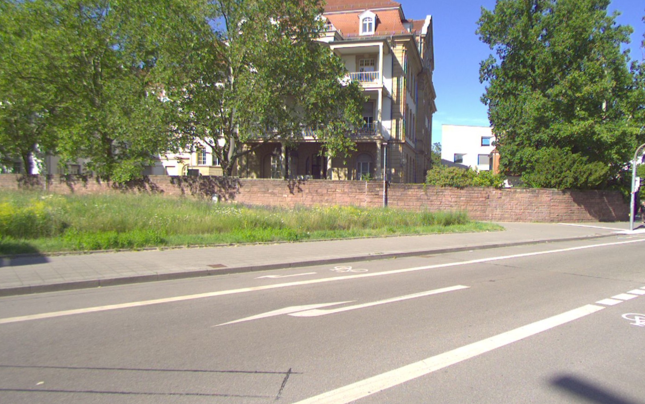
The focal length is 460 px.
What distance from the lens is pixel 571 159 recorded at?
30783mm

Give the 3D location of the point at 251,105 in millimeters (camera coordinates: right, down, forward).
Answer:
(-4352, -5680, 28455)

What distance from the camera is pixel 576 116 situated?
3249 cm

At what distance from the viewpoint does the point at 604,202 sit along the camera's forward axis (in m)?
33.7

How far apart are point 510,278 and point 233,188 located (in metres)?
25.7

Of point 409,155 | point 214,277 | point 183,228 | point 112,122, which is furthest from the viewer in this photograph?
point 409,155

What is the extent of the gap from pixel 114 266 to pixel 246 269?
256 centimetres

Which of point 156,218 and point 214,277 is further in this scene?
point 156,218

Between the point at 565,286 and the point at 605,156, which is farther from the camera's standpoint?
the point at 605,156

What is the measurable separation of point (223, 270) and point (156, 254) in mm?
2063

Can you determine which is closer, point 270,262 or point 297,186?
point 270,262

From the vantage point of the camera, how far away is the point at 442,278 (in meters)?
9.04

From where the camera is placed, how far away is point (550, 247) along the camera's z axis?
15799 millimetres

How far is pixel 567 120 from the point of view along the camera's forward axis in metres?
31.9

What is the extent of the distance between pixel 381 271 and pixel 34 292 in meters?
6.40

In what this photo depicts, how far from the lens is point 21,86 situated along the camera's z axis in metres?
37.0

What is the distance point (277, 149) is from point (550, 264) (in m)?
33.6

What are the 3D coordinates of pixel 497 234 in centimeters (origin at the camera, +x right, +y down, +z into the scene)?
(729, 129, 1890)

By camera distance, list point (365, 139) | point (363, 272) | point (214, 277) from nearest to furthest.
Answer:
1. point (214, 277)
2. point (363, 272)
3. point (365, 139)

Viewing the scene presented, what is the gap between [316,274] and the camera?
31.1 ft

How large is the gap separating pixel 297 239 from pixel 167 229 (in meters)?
3.84

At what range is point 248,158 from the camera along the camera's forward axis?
4640cm

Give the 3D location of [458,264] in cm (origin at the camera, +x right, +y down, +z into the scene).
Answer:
(333, 147, 1114)
